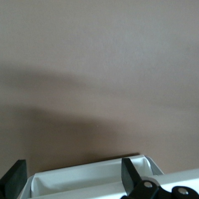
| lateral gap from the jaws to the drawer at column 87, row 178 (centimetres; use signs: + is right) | 1.6 |
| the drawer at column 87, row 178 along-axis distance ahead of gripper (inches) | 7.0 |
